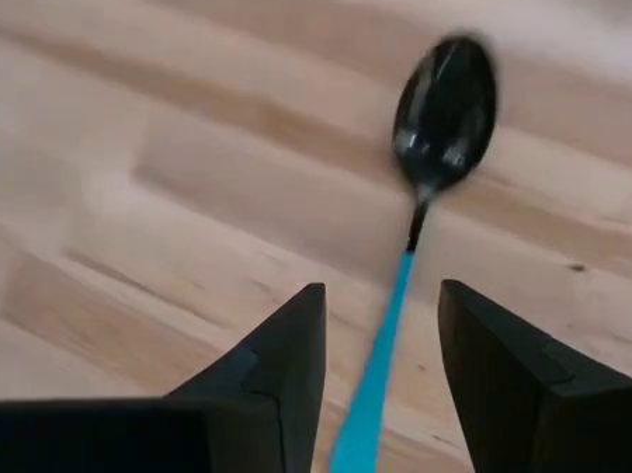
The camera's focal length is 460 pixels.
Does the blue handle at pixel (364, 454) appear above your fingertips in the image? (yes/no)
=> no
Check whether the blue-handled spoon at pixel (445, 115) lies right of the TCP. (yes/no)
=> yes
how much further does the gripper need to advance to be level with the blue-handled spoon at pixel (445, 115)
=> 8.9 centimetres
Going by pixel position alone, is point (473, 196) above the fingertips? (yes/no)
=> yes
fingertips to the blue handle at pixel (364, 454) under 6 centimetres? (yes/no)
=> no
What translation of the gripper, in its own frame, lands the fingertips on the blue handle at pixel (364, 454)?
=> 0.1 centimetres right, then 11.1 centimetres down, then 5.7 centimetres forward
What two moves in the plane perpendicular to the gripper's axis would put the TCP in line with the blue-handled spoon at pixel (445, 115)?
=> 3.2 centimetres right, then 3.1 centimetres up
